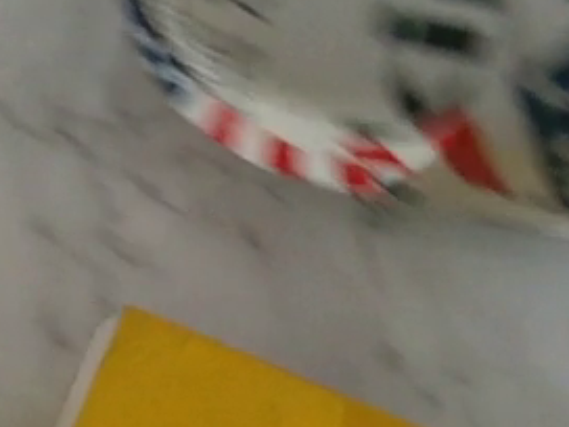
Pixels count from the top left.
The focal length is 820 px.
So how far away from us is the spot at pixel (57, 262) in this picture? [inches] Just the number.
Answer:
3.7
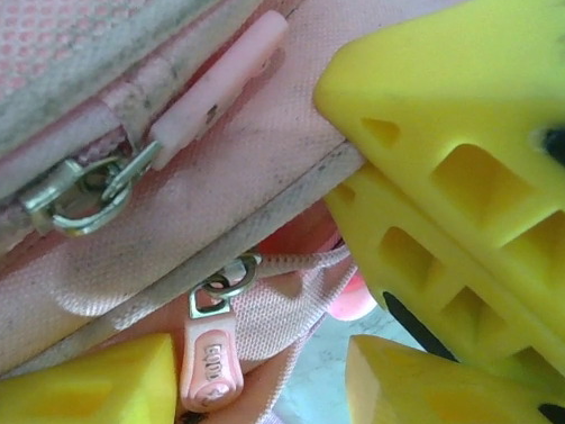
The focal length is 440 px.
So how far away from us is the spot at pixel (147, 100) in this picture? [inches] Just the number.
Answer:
2.4
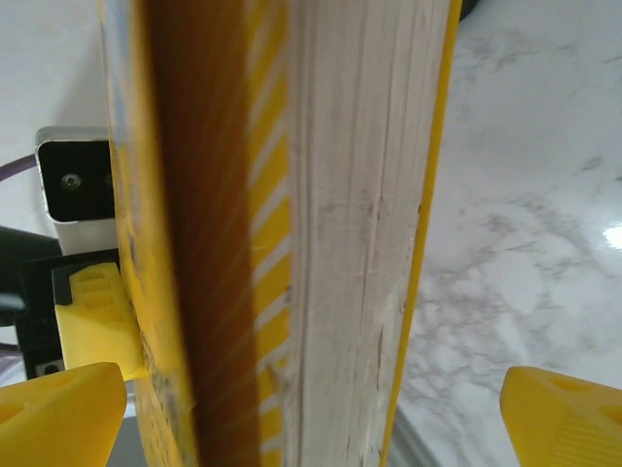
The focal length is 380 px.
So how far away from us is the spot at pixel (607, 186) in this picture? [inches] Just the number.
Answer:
9.7
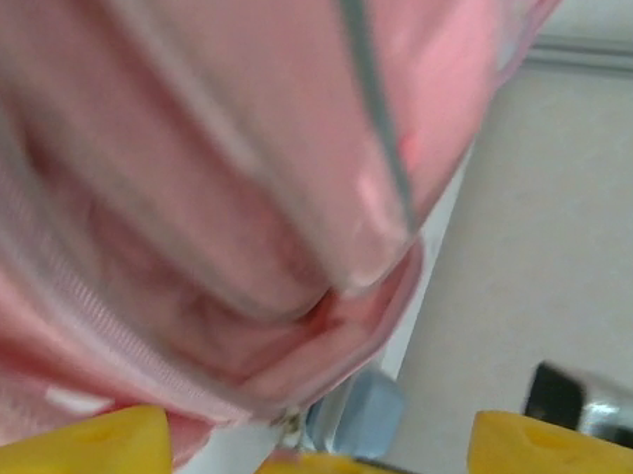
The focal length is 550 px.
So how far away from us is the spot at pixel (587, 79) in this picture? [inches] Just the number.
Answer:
30.0
